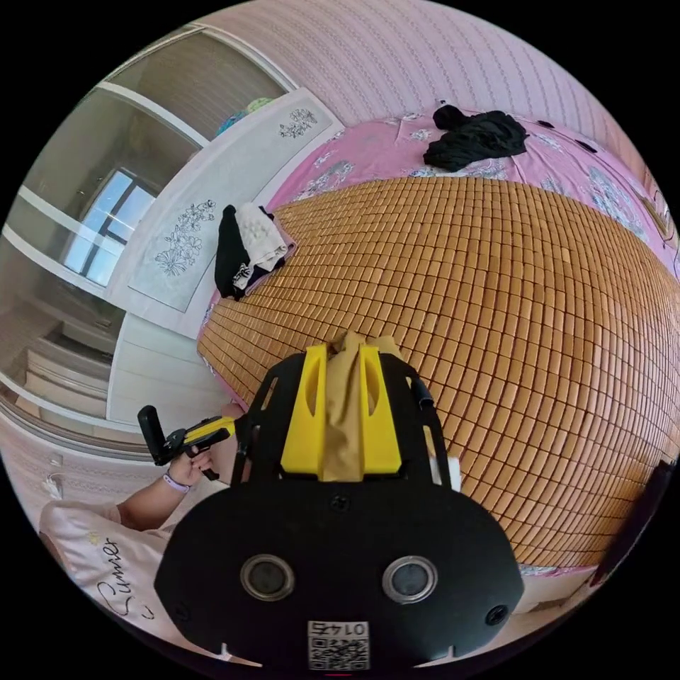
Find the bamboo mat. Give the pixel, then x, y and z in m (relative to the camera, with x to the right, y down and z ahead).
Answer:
(496, 297), at (0.280, -0.092, 0.289)

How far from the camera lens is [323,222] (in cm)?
61.8

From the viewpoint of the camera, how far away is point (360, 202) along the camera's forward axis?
56.4 cm

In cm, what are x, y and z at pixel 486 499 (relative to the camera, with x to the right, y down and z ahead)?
(22.2, 22.8, 20.2)

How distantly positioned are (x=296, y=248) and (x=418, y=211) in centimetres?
40.9

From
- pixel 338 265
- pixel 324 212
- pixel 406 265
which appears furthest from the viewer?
pixel 324 212

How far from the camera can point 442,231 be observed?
380mm

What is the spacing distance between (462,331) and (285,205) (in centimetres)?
103.2

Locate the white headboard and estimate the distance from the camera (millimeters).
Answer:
[212,212], 747 millimeters

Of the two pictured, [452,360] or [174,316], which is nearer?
[452,360]

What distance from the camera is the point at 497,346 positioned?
0.268 metres

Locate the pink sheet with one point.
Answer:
(368, 152)

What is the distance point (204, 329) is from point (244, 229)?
0.540 metres

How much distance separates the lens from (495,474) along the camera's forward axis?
0.690 feet

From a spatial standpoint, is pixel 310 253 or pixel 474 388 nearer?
pixel 474 388

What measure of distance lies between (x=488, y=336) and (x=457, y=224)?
0.283 metres

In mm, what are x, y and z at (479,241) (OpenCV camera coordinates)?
(299, -230, 331)

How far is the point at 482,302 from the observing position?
0.301 metres

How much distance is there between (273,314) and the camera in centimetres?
56.8

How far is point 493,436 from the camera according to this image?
23.2cm

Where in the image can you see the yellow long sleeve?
[345,411]
